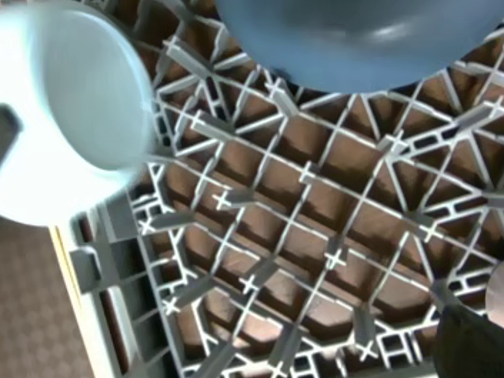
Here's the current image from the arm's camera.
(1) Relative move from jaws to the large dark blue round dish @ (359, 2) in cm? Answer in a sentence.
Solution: Travel 8.4 cm to the right, 5.4 cm up and 19.9 cm forward.
